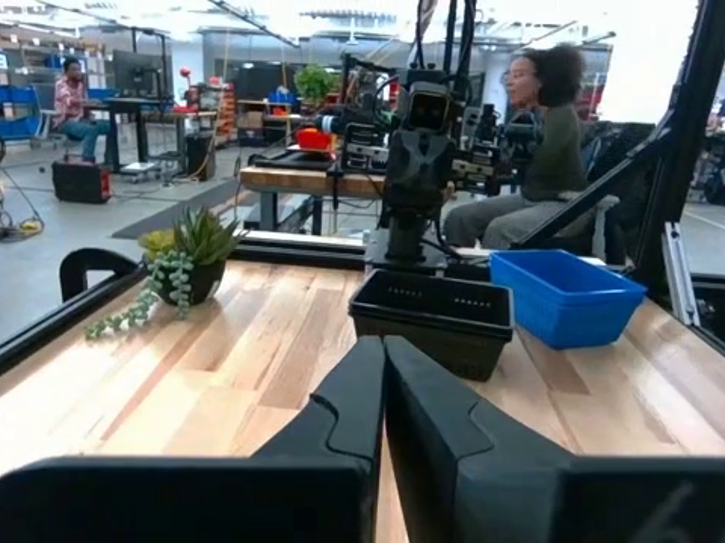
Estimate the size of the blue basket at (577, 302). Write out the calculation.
True span ~ 16.1 cm
Edge pixels: (491, 269), (623, 328)
Span in the image = sqrt((623 - 491)**2 + (328 - 269)**2) = 145 px
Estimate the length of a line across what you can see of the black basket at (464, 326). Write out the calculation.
True span ~ 15.1 cm
Edge pixels: (350, 309), (511, 336)
Span in the image = sqrt((511 - 350)**2 + (336 - 309)**2) = 163 px
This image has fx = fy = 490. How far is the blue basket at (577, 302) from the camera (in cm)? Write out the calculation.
Distance from the camera = focal length * true span / span in the image = 490 * 16.1 / 145 = 54.4 cm
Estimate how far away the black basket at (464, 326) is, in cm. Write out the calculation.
Distance from the camera = focal length * true span / span in the image = 490 * 15.1 / 163 = 45.4 cm
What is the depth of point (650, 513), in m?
0.036
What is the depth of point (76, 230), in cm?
363.1
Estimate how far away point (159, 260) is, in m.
0.590
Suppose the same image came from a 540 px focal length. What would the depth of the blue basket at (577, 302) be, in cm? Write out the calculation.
Distance from the camera = focal length * true span / span in the image = 540 * 16.1 / 145 = 60.0 cm
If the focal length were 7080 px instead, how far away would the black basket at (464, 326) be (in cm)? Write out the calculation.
Distance from the camera = focal length * true span / span in the image = 7080 * 15.1 / 163 = 655.9 cm
